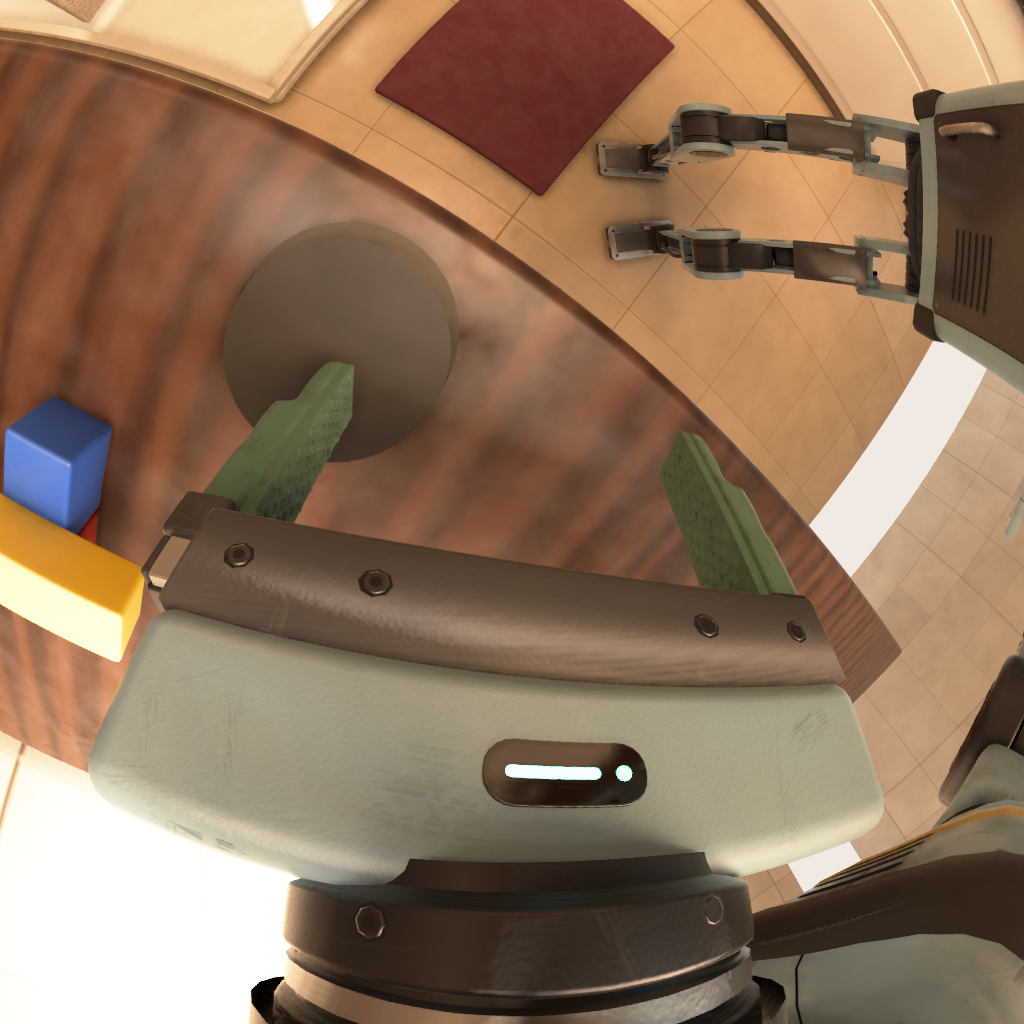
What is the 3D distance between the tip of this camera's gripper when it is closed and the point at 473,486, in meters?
0.127

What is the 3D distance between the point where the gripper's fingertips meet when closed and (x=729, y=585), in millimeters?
85

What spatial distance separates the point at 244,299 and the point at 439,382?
8.6 cm

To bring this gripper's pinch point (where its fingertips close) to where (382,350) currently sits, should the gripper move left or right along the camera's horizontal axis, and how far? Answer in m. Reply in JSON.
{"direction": "left", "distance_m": 0.052}

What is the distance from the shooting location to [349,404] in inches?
5.47

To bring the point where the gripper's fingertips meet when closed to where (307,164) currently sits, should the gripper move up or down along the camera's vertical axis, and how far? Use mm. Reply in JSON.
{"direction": "up", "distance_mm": 130}

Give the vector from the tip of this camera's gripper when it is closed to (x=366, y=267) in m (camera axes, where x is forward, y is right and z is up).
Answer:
(-0.003, -0.055, 0.059)

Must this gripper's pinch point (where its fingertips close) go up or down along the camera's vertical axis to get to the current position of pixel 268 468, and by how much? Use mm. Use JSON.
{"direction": "down", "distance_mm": 21}

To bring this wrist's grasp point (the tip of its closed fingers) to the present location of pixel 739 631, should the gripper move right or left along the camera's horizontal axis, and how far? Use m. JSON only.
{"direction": "right", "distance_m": 0.036}

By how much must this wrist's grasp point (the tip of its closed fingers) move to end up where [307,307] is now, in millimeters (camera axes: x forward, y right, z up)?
(-1, -78, 46)

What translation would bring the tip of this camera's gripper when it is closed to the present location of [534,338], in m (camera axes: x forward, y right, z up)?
(0.084, 0.010, 0.062)

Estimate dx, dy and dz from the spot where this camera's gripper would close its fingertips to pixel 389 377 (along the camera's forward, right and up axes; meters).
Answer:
(0.023, -0.050, 0.023)

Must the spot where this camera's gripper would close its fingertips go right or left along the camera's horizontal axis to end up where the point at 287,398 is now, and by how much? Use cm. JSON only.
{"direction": "left", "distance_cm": 9.1}

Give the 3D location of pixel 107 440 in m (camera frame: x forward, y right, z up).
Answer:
(0.185, -0.227, 0.040)

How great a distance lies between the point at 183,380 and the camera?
0.191 metres

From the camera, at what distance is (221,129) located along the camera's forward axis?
13.0cm

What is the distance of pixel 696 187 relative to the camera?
0.967 meters

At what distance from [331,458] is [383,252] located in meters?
0.087

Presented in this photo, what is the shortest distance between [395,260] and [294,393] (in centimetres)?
6.5

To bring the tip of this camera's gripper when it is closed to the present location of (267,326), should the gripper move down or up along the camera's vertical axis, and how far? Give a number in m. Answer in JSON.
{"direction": "up", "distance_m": 0.040}
